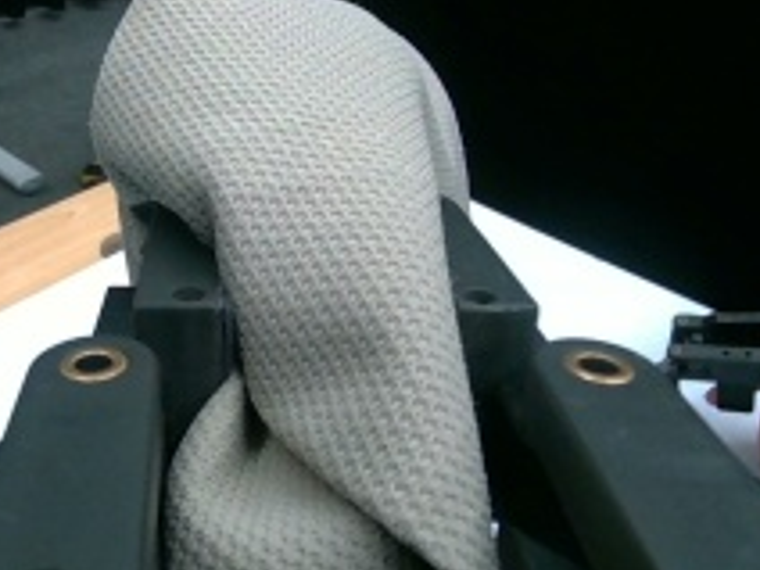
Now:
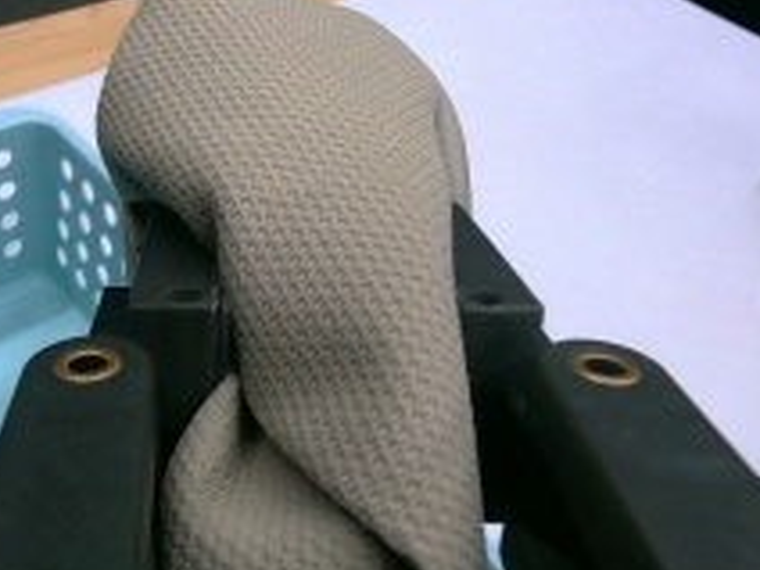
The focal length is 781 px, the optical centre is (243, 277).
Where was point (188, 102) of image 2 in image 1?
moved
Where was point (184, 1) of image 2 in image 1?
moved
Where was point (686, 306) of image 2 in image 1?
out of view
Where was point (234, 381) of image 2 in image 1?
moved
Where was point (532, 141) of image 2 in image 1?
hidden
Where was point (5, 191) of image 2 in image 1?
out of view
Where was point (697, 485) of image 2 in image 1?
on the gripper
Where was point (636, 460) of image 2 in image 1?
on the gripper
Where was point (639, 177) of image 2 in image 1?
hidden
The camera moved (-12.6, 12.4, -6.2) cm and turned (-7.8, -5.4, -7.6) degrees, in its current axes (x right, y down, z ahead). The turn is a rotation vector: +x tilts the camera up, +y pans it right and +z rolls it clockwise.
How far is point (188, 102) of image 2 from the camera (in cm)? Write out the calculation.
Match in image 1: it moved, so can't triangulate
Estimated depth ≈ 9.1 cm
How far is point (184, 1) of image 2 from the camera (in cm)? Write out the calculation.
Match in image 1: it moved, so can't triangulate
Estimated depth ≈ 9.6 cm
